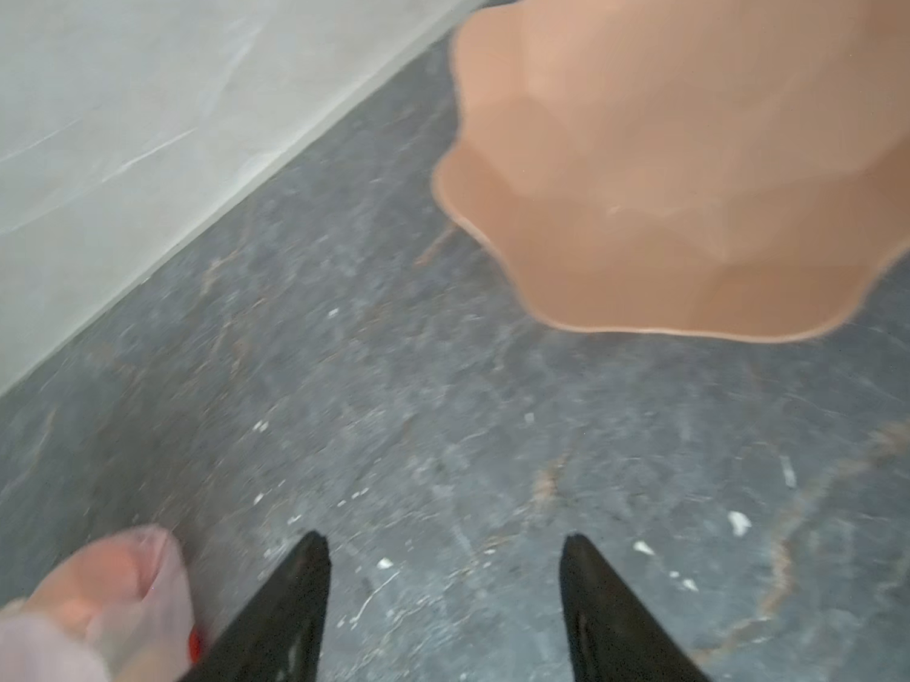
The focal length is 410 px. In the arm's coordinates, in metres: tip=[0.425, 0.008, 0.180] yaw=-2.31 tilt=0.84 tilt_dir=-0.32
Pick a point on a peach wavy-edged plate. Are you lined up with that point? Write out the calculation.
Peach wavy-edged plate: at (734, 123)
Going straight down, the gripper lands at: (554, 485)
Error right in the image ~ 0.121 m
Error up in the image ~ 0.193 m
Image right, in the arm's axes = (cos(yaw), sin(yaw)) = (cos(-2.31), sin(-2.31)) = (-0.674, -0.739)
Image up, in the arm's axes = (-sin(yaw), cos(yaw)) = (0.739, -0.674)
Move = error right * image right + error up * image up = 0.121 * (-0.674, -0.739) + 0.193 * (0.739, -0.674) = (0.061, -0.220) m
Goal = tip + move = (0.425, 0.008) + (0.061, -0.220) = (0.486, -0.212) m
Length of the move = sqrt(0.061**2 + (-0.220)**2) = 0.228 m
Lined up (within 0.02 m)? 0.228 >= 0.02, so no
